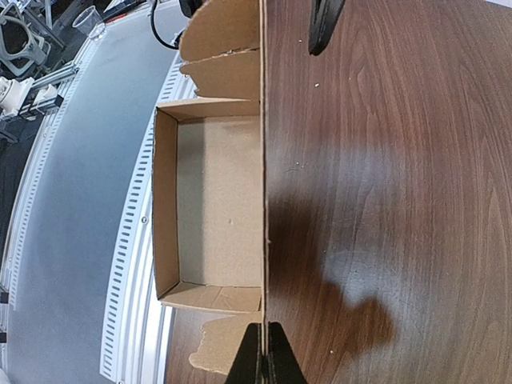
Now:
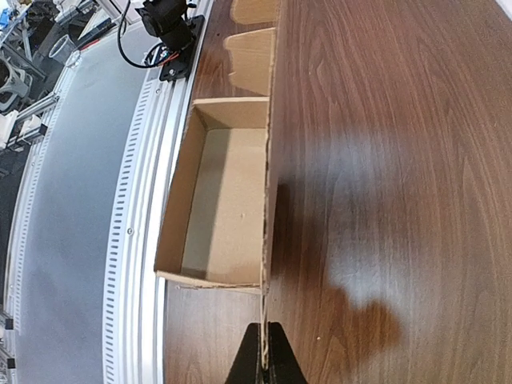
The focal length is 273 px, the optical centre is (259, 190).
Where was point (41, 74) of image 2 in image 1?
[60, 44]
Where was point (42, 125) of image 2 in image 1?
[58, 96]
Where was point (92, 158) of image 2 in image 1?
[109, 136]
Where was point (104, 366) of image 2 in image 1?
[102, 355]
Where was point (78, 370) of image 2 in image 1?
[74, 355]
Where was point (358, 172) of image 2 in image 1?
[391, 189]
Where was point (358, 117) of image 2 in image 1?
[395, 131]
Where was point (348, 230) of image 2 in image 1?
[374, 247]
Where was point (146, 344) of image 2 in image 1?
[150, 339]
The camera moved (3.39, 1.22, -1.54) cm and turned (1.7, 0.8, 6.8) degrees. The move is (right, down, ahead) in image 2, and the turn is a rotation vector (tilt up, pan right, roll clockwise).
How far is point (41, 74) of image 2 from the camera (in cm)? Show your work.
Same point in image 1: (60, 44)
Lens distortion: too large to triangulate
Depth by eye ≈ 204.7 cm
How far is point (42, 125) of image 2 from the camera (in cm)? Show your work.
Same point in image 1: (58, 96)
Lens distortion: too large to triangulate
Depth by eye ≈ 58.7 cm
